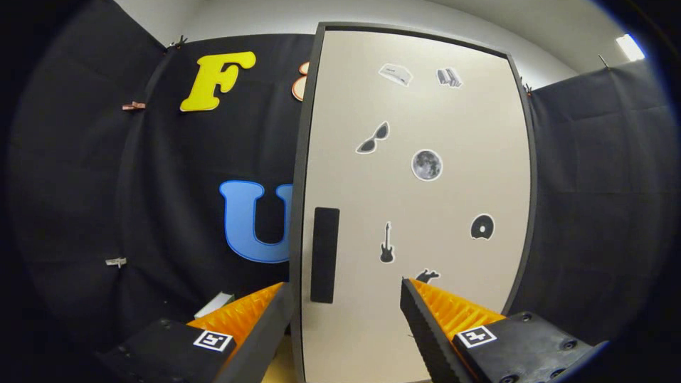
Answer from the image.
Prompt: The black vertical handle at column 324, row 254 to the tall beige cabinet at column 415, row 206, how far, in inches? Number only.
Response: 5.4

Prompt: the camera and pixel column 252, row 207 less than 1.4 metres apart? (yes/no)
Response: yes

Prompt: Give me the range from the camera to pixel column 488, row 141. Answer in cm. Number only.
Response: 28.5

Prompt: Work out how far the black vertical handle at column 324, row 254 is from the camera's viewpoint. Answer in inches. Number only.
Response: 11.5

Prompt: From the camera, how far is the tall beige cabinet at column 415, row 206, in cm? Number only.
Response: 29.0

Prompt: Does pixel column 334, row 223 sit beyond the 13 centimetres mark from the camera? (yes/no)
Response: yes

